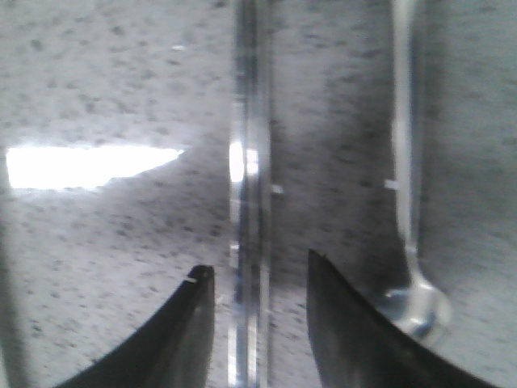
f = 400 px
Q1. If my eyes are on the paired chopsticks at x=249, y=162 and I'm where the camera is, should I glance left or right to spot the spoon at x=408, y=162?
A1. right

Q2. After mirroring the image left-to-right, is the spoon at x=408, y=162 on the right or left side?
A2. left

